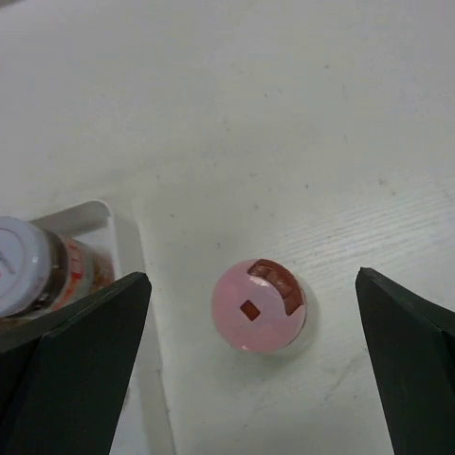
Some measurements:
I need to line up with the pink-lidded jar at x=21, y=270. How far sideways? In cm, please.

13.7 cm left.

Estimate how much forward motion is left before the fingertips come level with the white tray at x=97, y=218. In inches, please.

About 5.0 in.

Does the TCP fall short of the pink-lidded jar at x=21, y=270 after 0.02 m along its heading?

Yes.

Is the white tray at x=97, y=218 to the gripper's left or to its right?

Left.

